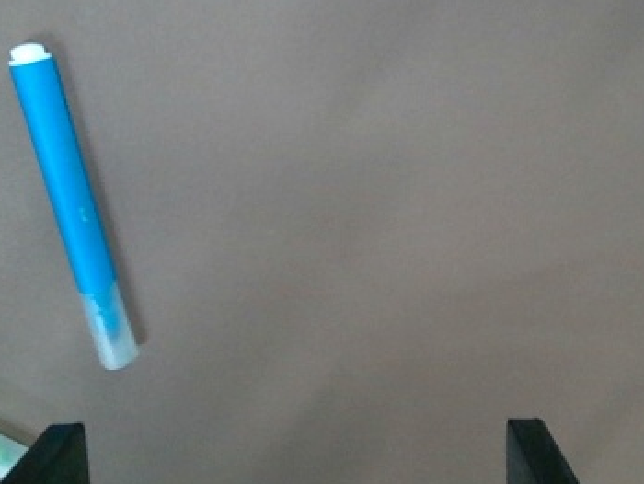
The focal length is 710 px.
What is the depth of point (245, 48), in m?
0.278
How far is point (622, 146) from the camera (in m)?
0.314
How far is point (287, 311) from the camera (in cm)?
30.9
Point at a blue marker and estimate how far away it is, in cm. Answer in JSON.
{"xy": [32, 65], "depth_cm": 25.5}
